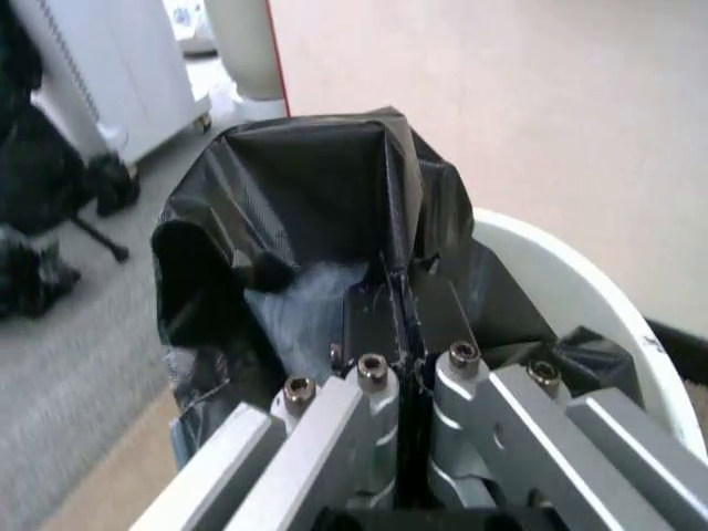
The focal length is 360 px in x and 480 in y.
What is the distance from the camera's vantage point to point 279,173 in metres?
0.14

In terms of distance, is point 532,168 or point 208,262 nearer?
point 208,262

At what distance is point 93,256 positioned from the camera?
2.829 ft

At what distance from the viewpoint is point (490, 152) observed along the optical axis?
0.48 m

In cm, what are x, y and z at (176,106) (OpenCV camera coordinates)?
(-53.3, -36.9, 109.4)

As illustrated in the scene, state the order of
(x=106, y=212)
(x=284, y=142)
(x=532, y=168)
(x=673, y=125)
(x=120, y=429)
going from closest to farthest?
(x=284, y=142), (x=673, y=125), (x=532, y=168), (x=120, y=429), (x=106, y=212)

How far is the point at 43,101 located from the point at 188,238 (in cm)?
132.7

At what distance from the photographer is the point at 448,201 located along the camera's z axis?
0.15 m

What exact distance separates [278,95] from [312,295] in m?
0.97

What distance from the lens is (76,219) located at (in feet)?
2.78

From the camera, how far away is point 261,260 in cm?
14.3

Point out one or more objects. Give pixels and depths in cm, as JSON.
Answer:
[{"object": "bag", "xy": [311, 199], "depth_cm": 13.7}]

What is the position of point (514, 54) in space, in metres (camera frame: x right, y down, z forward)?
(0.190, -0.186, 0.416)

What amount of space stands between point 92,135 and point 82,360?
56.7 cm

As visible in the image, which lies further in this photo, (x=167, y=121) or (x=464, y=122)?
(x=167, y=121)

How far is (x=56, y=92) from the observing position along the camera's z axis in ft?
3.27

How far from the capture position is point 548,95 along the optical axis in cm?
41.3

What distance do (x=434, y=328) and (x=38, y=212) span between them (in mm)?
1194
